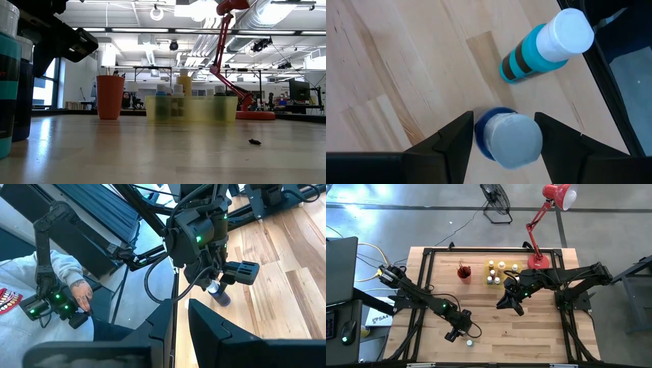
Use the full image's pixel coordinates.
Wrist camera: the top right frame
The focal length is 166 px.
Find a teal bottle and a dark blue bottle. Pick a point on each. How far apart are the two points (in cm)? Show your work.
Teal bottle: at (539, 48), depth ≈ 10.8 cm
Dark blue bottle: at (509, 140), depth ≈ 8.3 cm
Offset across the image ≈ 5.8 cm
Depth offset = 10.8 - 8.3 = 2.5 cm
Distance = sqrt(offset across the image^2 + depth offset^2) = sqrt(5.8^2 + 2.5^2) = 6.3 cm
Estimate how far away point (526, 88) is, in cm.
19.5
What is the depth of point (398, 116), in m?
0.160
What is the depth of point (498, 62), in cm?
19.0
